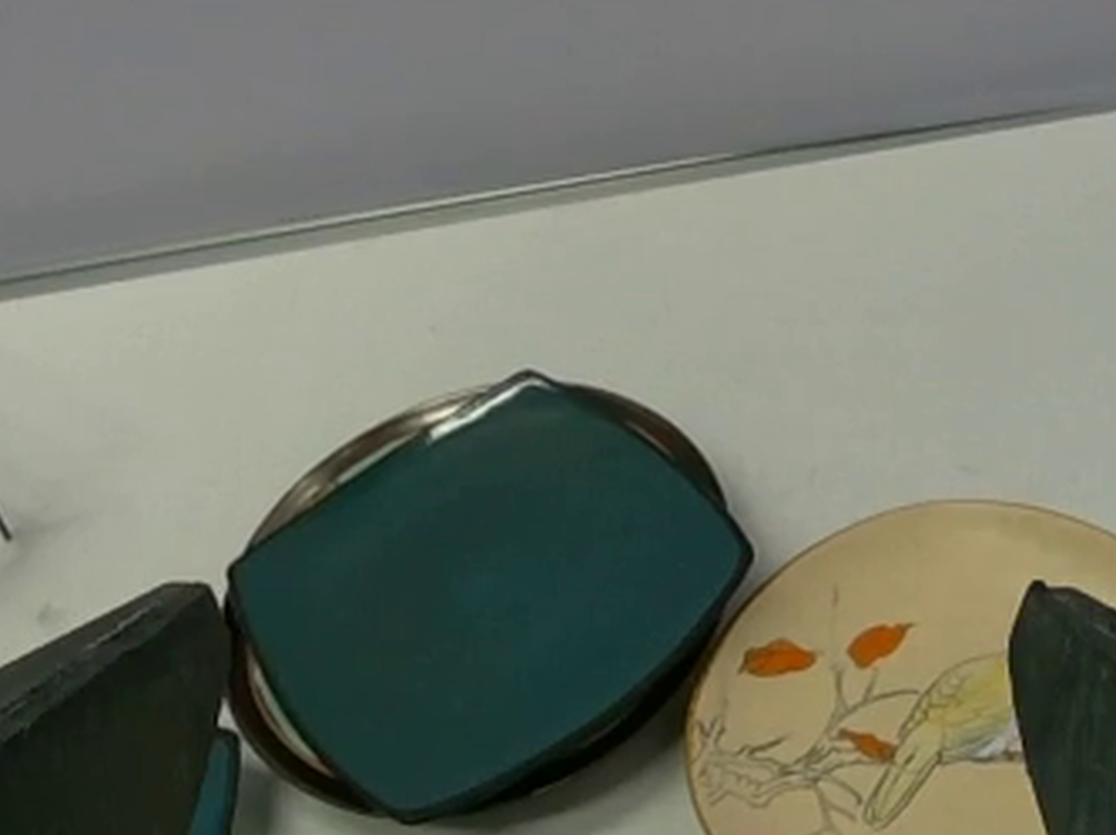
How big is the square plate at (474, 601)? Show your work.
Physical size: about 18.1 cm
Opposite edges: (299, 728), (672, 466)
Size in the image = sqrt((672 - 299)^2 + (728 - 466)^2) = 456 px
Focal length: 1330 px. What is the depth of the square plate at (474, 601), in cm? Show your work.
Distance = focal length * physical size / size in the image = 1330 * 18.1 / 456 = 52.8 cm
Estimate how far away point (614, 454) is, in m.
0.566
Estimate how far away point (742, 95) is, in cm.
75.8
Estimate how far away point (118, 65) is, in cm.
75.3
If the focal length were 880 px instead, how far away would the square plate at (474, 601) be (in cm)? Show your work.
Distance = focal length * physical size / size in the image = 880 * 18.1 / 456 = 34.9 cm
